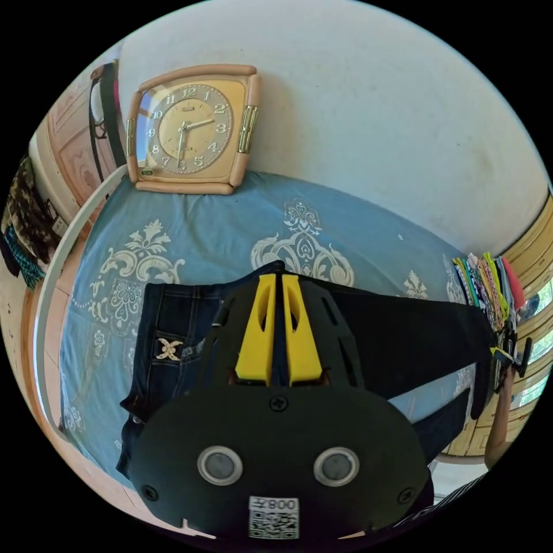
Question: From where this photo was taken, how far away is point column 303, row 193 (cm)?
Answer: About 41.0 cm.

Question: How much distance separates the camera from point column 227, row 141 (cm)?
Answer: About 28.0 cm.

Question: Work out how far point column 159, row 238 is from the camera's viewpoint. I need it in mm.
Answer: About 282 mm.

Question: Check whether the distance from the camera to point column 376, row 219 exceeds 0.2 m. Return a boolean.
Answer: True

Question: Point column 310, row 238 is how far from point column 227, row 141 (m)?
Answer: About 0.301 m.

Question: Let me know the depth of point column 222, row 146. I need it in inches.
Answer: About 11.3 in.

